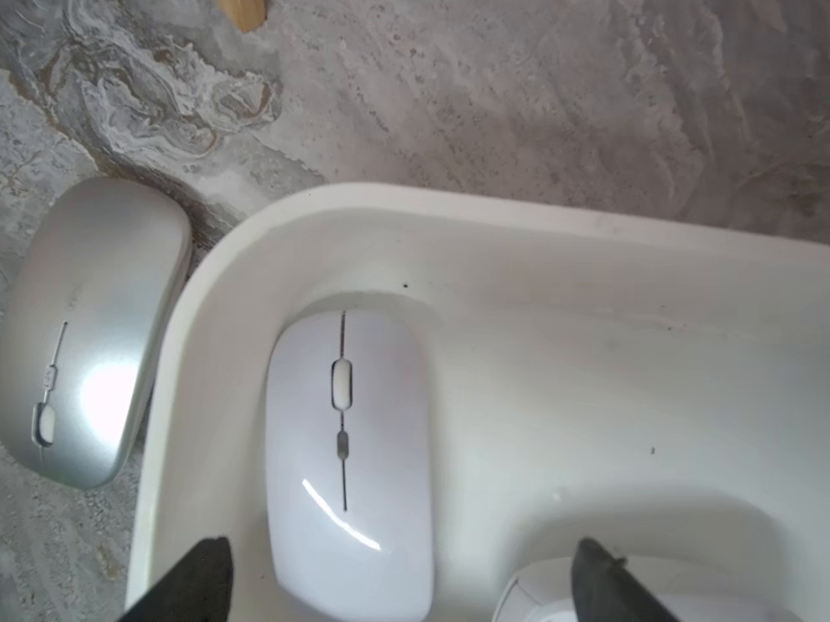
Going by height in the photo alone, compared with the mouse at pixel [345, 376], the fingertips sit lower.
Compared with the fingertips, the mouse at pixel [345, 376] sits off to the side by 2.0 centimetres left.
